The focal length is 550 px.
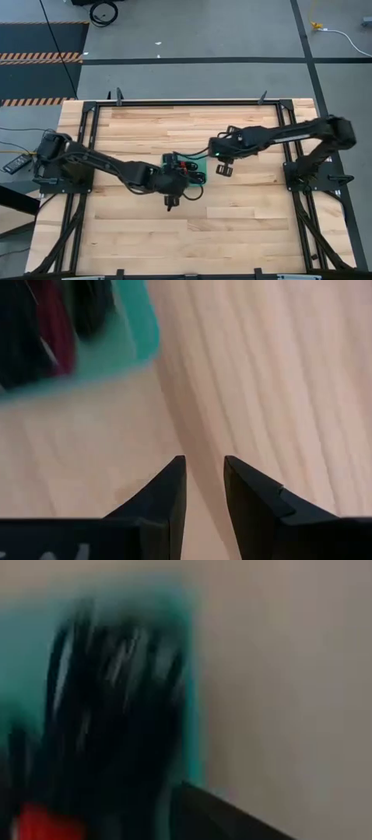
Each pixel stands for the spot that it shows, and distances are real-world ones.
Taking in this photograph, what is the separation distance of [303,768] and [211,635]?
2.70 inches

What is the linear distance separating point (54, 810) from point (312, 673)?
4.65 inches

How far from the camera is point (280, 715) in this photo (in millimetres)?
238

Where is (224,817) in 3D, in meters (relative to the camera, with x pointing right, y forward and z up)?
(0.006, 0.093, -0.019)

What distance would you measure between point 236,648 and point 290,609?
2.7 centimetres

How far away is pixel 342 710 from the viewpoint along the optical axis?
9.27 inches

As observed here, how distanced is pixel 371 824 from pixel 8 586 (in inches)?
7.90

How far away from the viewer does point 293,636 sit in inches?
9.68

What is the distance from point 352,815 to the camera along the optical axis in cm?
22.6

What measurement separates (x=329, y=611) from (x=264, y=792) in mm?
79

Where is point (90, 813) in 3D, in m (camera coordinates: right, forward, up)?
(-0.036, 0.204, -0.043)

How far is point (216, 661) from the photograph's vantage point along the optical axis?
9.79 inches

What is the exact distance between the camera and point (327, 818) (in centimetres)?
22.7

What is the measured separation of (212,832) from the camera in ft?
0.289

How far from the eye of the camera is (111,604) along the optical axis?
0.869 ft

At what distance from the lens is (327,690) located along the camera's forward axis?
238mm

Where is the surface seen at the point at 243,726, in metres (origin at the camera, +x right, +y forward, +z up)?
(0.022, 0.239, -0.011)
